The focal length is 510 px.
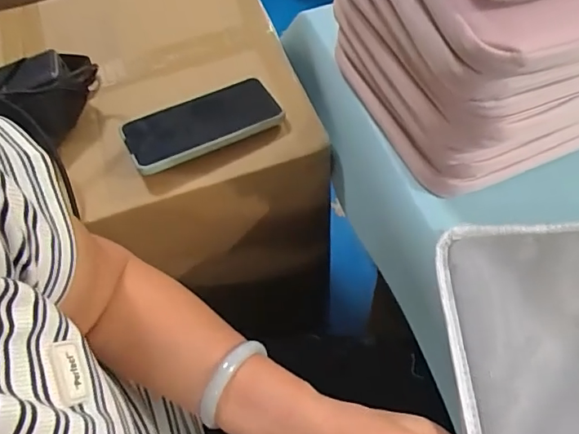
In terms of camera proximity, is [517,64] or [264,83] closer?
[517,64]

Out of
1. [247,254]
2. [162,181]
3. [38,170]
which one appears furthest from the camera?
[247,254]

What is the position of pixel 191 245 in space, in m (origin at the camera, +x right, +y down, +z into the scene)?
(-0.106, 0.030, 0.551)

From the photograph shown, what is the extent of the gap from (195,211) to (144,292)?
15.3 cm

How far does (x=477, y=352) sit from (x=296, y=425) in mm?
133

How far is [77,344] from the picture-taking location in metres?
0.265

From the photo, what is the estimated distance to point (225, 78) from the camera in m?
0.572

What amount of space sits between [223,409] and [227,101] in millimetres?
319

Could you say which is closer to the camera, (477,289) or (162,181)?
(477,289)

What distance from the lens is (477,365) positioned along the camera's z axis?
0.348 meters

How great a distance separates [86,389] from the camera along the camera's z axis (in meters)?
0.258

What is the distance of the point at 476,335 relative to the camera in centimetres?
35.8

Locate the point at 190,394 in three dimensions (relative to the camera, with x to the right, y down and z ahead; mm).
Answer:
(-69, 124, 357)

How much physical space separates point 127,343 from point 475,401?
0.242 metres

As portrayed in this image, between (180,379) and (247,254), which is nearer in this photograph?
(180,379)

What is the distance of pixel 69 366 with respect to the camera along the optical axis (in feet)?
0.835

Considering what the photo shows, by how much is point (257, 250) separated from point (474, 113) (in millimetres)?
358

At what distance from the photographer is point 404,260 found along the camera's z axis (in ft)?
1.522

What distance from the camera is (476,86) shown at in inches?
12.15

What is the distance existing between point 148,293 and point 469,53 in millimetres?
272

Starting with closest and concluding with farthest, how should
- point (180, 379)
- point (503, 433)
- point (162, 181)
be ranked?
point (503, 433)
point (180, 379)
point (162, 181)

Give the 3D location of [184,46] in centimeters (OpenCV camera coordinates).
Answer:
(-13.0, -21.1, 62.9)

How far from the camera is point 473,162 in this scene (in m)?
0.399
